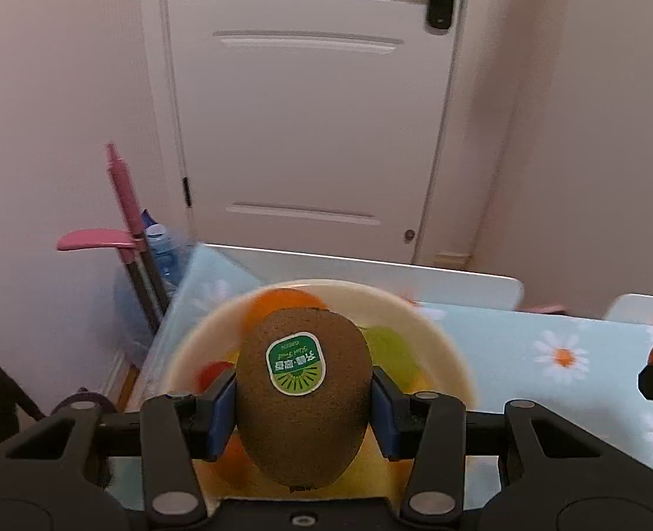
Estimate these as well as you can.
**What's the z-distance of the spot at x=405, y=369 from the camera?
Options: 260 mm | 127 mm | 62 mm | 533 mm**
260 mm

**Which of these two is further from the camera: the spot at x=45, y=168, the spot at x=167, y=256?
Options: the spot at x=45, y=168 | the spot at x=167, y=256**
the spot at x=167, y=256

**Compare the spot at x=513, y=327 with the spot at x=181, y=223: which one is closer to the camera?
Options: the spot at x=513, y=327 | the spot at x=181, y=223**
the spot at x=513, y=327

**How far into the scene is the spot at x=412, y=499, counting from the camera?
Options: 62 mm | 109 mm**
62 mm

